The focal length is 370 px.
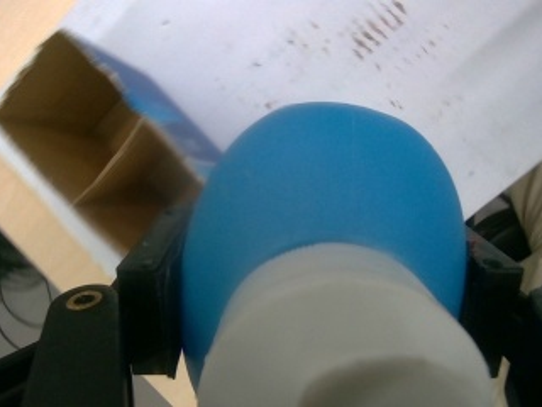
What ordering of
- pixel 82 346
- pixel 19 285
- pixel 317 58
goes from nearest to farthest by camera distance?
1. pixel 82 346
2. pixel 317 58
3. pixel 19 285

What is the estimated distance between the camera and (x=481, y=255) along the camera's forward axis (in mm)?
82

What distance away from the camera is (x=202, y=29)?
0.429m

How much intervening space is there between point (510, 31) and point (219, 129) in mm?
344

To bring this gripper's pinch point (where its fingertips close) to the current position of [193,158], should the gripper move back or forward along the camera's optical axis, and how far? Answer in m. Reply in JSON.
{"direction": "forward", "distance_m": 0.198}

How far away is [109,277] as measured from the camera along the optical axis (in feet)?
1.697

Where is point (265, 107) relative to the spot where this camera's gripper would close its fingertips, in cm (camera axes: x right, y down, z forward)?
(-1.5, -12.1, 32.6)

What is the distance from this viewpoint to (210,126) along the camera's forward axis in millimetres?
446

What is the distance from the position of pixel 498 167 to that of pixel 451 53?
0.142 metres

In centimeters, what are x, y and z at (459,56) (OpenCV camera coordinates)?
(21.2, -16.5, 41.5)

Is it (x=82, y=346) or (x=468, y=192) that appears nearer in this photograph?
(x=82, y=346)

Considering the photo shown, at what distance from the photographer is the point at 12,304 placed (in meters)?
1.247

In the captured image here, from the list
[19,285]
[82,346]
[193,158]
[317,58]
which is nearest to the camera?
[82,346]

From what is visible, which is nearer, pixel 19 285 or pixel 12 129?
pixel 12 129

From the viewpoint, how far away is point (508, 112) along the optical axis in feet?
1.380

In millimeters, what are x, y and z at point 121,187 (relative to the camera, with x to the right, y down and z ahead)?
(-157, -17, 380)

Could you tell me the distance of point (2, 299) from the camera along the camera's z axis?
4.086ft

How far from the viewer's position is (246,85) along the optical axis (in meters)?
0.436

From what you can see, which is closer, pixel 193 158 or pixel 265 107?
pixel 193 158

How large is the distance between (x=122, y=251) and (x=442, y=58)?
0.396 metres

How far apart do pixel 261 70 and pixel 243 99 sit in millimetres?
40

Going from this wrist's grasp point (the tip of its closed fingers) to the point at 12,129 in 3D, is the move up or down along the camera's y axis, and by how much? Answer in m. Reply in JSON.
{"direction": "up", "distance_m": 0.071}

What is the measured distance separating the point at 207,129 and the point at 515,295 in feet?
1.334

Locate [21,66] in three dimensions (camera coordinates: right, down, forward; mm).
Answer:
(-319, -174, 456)

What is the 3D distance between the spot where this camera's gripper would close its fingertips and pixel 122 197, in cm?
31.5

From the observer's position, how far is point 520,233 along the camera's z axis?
63.0 centimetres
